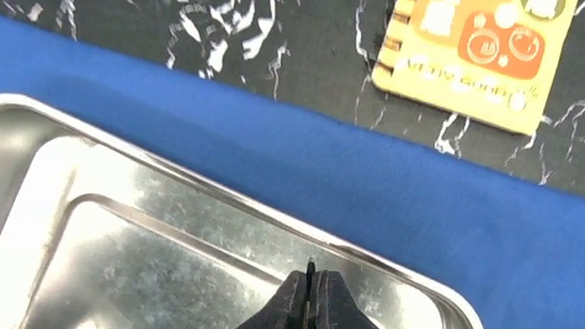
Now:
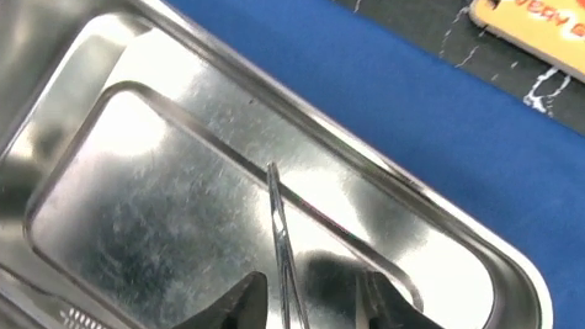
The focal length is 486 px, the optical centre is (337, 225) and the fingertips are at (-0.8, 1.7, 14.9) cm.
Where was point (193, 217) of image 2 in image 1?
[165, 304]
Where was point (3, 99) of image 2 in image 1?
out of view
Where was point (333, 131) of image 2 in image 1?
[268, 212]
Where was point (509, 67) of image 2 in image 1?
[416, 120]
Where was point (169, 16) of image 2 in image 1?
[105, 140]
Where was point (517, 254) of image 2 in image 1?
[443, 289]
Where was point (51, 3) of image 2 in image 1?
[4, 142]
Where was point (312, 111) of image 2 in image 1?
[245, 199]
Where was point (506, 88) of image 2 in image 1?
[417, 138]
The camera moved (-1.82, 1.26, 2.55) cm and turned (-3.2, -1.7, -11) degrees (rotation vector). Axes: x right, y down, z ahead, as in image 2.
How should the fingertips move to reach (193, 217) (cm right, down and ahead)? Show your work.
Same point in image 1: (165, 304)
Lens distortion: small
Corrected for the turn = (165, 304) rotated by (3.2, 1.7, 11) degrees = (173, 244)
Parallax in y = 244 - 217 = 27 px
Pixels from centre = 244 - 225 = 19 px
Depth = (focal length * move down - pixels from centre * move ahead) / parallax = (486 * 1.26 - 19 * 2.55) / 27 = (612.36 - 48.45) / 27 = 563.91 / 27 = 20.9 cm
Right of the camera = (x - centre x) * depth / focal length = (193 - 337) * 20.9 / 486 = -6.2 cm
Down from the camera = (y - centre y) * depth / focal length = (217 - 225) * 20.9 / 486 = -0.3 cm
Offset = (right, down, depth) - fingertips = (-6.2, -0.3, 20.9) - (-0.8, 1.7, 14.9) = (-5.4, -2.0, 6.0) cm
Between the fingers? no
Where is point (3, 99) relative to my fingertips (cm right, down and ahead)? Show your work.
Same point in image 1: out of view, so can't triangulate
Depth ≈ 20.5 cm
Right of the camera ≈ -14.3 cm
Down from the camera ≈ -5.4 cm
Offset = (right, down, depth) - fingertips = (-14.3, -5.4, 20.5) - (-0.8, 1.7, 14.9) = (-13.5, -7.1, 5.6) cm
Between the fingers? no
